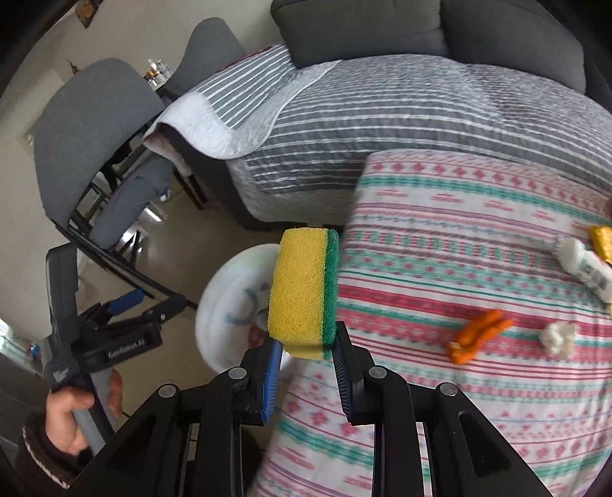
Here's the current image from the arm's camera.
ok so the point at (x=429, y=374) and the bench at (x=478, y=237), which one is further away from the camera in this shot
Reply in plain English. -> My answer is the bench at (x=478, y=237).
I'd like to know how much farther the point at (x=462, y=280) is than the point at (x=331, y=319) from where the camera is. Reply in plain English. -> It's 0.087 metres deeper.
how far away is the point at (x=223, y=102) from the camera in this shot
Reply in plain English. -> 0.442 metres, roughly.
